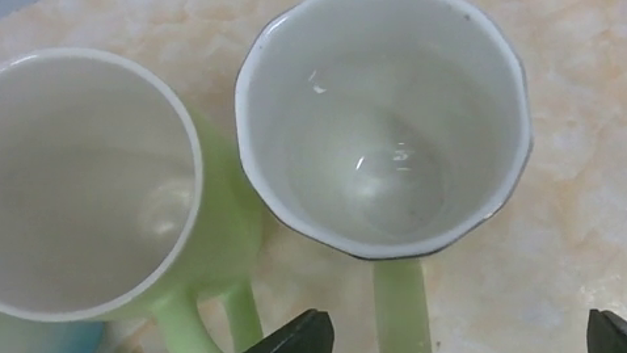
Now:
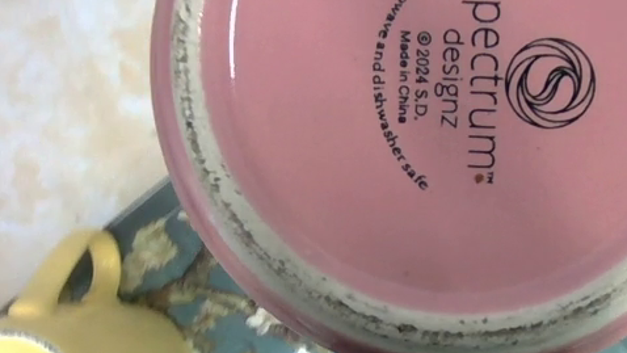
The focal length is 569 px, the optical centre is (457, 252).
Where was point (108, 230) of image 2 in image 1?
out of view
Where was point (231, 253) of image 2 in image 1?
moved
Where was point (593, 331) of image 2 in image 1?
moved
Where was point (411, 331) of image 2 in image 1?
moved
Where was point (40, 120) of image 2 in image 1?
out of view
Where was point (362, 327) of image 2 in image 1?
moved
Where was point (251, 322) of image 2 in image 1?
out of view
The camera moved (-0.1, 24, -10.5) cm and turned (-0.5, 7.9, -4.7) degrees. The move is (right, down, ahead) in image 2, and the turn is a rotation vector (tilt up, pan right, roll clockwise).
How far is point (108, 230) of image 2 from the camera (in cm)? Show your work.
Match in image 1: out of view, so can't triangulate
Depth by eye ≈ 30.2 cm
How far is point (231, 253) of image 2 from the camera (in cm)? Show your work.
Match in image 1: it moved, so can't triangulate
Depth by eye ≈ 6.7 cm
